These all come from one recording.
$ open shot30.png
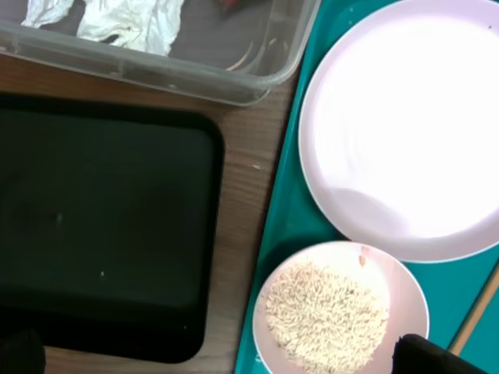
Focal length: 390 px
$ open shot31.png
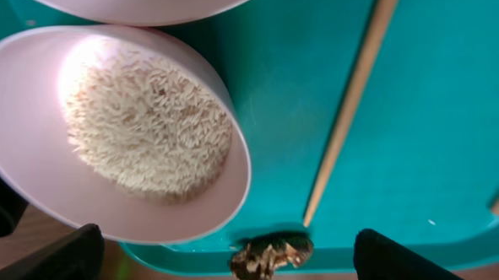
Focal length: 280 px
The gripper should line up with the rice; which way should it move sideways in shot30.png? Right.
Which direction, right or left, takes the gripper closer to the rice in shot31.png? Left.
